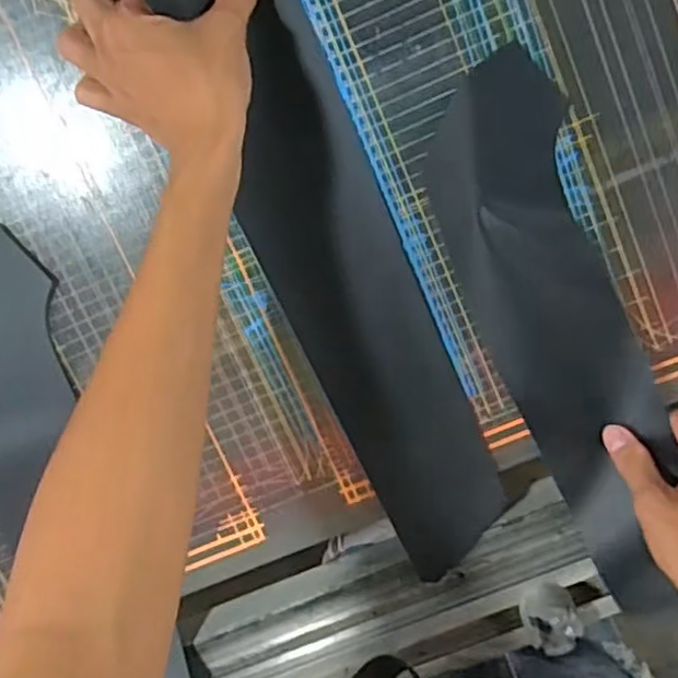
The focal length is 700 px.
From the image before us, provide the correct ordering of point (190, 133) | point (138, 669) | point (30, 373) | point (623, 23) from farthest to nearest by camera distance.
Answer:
1. point (30, 373)
2. point (623, 23)
3. point (190, 133)
4. point (138, 669)

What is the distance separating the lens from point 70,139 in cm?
46.4

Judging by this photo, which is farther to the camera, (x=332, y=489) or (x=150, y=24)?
(x=332, y=489)

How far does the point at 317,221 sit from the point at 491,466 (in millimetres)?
214

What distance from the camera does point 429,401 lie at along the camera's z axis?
0.490 meters

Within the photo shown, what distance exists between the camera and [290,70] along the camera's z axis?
44.2 centimetres

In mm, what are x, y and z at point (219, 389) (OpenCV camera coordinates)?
(-85, 36, 498)

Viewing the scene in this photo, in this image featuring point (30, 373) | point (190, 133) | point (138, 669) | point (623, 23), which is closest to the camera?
point (138, 669)

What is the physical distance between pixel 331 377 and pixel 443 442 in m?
0.093

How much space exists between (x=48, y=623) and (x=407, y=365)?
0.278m

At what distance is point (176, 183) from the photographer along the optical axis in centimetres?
35.9

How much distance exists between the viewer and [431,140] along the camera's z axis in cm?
45.0

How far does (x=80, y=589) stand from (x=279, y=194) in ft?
0.889

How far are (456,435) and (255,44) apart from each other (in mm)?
296

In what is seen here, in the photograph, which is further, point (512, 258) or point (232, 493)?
point (232, 493)

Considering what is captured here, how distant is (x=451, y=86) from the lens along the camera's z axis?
0.441 meters

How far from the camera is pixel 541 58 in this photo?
1.438 ft

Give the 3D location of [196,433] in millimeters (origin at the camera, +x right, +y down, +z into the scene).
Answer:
(-70, 46, 343)

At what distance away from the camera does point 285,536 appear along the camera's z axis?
0.524 meters

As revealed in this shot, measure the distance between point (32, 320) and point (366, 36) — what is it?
29.7 centimetres

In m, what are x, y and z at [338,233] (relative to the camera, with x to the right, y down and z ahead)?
(0.000, -0.071, 0.469)

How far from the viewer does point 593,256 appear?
462 mm
